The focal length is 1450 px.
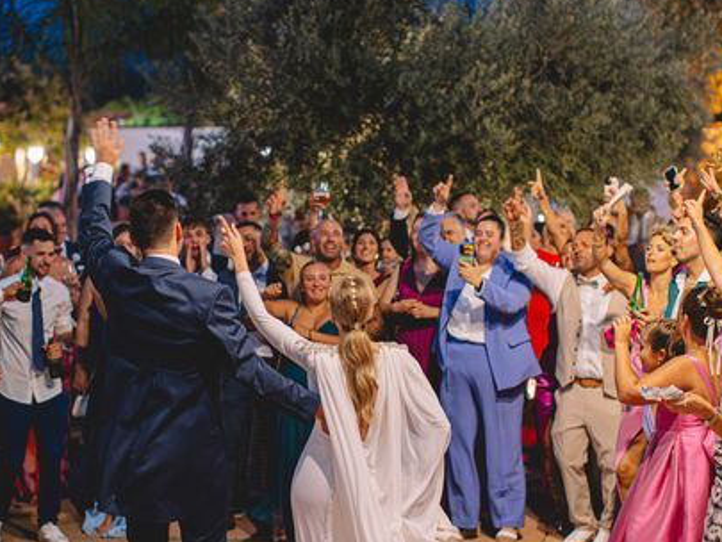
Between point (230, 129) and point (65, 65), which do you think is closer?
point (230, 129)

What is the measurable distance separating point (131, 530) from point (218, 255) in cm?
525

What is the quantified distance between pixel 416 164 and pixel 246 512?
6.05 meters

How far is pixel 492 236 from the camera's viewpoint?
9.41 meters

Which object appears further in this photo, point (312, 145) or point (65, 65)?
point (65, 65)

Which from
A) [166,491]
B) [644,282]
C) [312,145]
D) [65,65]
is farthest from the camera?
[65,65]

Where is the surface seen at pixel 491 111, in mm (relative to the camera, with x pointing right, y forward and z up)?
(1374, 15384, 1685)

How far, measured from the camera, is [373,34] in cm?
1562

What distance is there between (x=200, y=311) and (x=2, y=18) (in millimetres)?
13728

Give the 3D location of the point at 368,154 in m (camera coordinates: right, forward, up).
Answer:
(0.07, 15.29, 1.23)

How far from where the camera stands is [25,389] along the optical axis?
9038 mm

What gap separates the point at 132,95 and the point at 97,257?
2268 inches

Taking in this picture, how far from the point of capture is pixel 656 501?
6167 mm

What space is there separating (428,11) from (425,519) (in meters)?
10.7

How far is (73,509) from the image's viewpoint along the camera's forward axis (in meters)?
10.3

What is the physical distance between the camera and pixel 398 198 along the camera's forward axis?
37.9ft

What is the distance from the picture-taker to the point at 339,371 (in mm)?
5909

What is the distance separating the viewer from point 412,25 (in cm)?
1589

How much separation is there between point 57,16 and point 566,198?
6.81 meters

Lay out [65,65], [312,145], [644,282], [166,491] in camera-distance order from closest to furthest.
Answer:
[166,491]
[644,282]
[312,145]
[65,65]

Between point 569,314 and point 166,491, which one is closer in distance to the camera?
point 166,491

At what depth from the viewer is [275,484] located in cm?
936

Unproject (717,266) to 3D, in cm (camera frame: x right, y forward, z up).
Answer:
(160, 656, 2)
